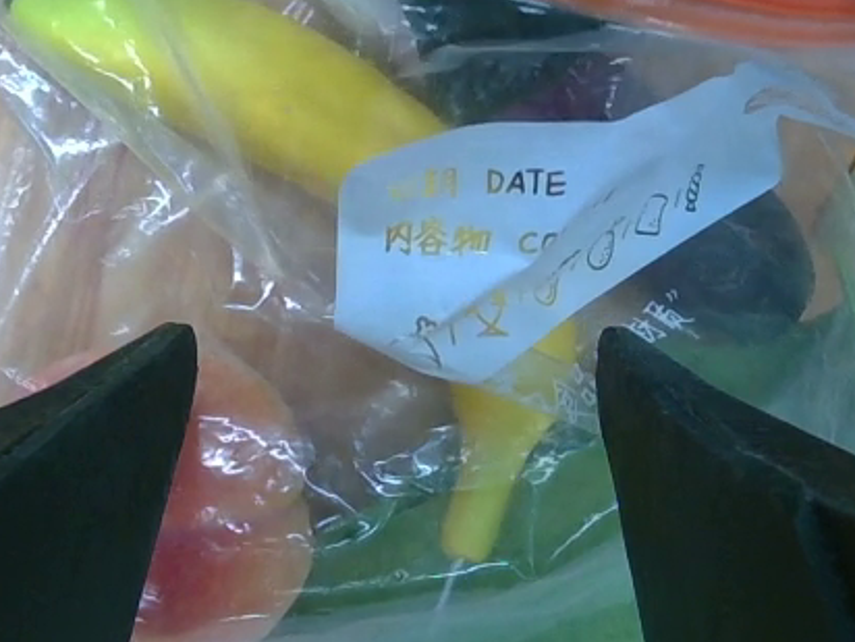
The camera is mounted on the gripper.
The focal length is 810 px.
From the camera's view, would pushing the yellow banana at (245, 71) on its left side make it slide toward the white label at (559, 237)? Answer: yes
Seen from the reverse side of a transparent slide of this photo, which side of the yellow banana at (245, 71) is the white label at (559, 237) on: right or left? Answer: left
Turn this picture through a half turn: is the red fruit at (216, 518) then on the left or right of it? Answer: right
